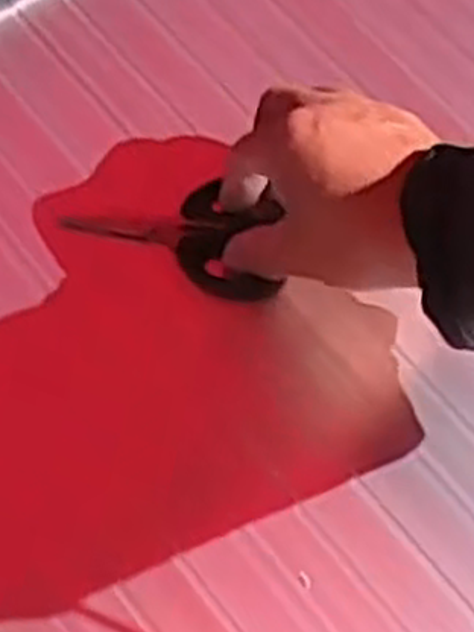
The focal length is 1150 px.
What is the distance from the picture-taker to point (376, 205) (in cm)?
48.4

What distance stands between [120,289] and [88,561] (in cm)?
13.3

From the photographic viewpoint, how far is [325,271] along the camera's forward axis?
507 millimetres

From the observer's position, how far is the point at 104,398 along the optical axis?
55.6 cm

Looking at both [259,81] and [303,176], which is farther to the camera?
[259,81]

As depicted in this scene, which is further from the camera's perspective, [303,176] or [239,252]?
[239,252]

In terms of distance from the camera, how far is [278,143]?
0.502 meters

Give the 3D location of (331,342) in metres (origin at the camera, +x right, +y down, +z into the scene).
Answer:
(0.045, 0.013, 0.558)

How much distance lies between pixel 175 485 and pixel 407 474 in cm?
11.1

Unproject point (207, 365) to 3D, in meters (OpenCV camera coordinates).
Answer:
(-0.014, 0.024, 0.560)

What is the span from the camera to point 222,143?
60.3cm

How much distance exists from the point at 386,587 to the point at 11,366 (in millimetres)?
204

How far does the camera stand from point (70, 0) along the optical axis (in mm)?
642

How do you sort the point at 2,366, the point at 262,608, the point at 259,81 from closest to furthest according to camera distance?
1. the point at 262,608
2. the point at 2,366
3. the point at 259,81

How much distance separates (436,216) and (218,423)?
0.522ft

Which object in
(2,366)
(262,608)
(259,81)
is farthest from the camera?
(259,81)

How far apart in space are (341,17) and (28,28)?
0.168 metres

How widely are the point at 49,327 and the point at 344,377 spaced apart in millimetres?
144

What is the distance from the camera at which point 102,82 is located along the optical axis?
2.023 ft

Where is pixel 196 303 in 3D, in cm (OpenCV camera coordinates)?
(-2.0, -0.6, 56.4)

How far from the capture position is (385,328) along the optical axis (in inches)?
21.83

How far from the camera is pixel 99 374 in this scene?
556mm

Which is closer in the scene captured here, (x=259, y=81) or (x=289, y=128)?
(x=289, y=128)
